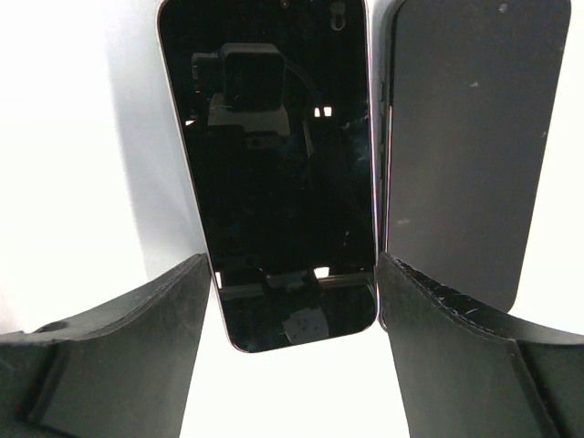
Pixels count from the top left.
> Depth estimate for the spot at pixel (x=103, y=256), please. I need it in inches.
Close to 5.7 in.
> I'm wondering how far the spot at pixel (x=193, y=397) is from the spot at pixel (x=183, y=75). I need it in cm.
They're about 14.8 cm apart.
